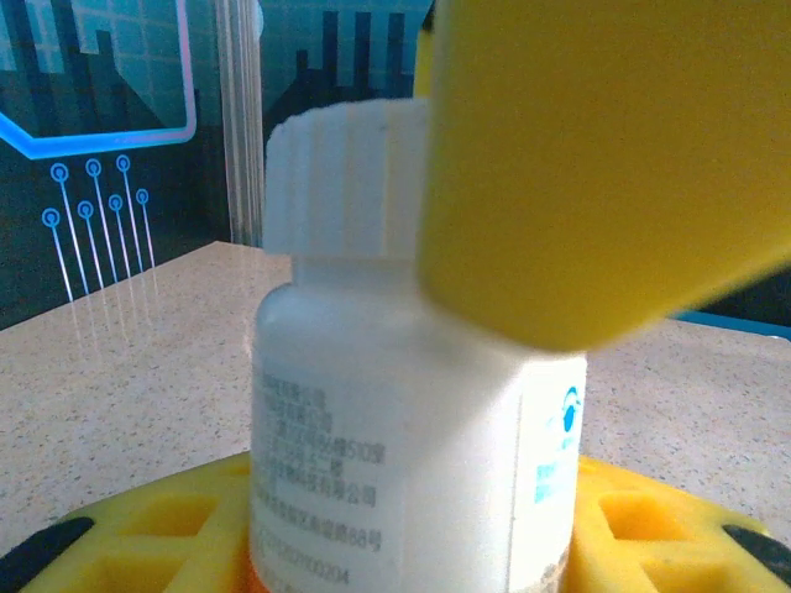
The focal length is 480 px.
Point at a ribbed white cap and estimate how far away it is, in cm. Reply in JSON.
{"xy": [344, 178], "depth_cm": 5.0}
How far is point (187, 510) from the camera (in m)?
0.07
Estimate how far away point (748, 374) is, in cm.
42.9
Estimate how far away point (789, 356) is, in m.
0.47
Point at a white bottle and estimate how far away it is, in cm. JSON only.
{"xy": [415, 437], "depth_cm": 4.8}
